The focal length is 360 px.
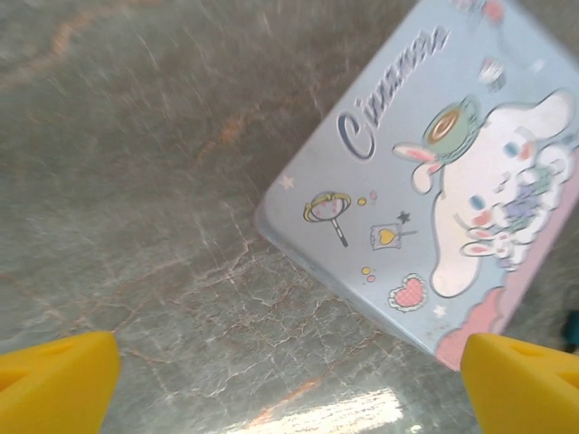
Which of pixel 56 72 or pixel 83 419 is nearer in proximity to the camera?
pixel 83 419

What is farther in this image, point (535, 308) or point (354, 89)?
point (535, 308)

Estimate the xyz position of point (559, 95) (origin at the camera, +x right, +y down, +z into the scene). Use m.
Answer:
(0.145, -0.065, 0.187)

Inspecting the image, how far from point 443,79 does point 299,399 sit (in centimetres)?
19.9

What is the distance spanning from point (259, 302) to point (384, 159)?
0.116 metres

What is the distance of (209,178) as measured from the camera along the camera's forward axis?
22.2cm

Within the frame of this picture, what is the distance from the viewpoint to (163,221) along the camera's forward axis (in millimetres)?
214

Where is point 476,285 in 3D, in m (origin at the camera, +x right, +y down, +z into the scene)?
(0.091, 0.032, 0.167)

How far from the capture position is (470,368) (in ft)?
0.298

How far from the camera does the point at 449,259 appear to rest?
166 mm

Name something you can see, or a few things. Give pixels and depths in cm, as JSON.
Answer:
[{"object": "bench", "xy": [317, 410], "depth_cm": 22.2}]

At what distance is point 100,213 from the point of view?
0.681 feet

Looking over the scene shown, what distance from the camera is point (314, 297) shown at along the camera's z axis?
0.228 metres

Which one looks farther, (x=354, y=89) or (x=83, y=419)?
(x=354, y=89)

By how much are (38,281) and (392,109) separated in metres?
0.210

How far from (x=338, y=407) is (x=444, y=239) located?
132 mm

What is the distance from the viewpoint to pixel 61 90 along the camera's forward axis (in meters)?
0.209

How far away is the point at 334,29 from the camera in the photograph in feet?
0.812
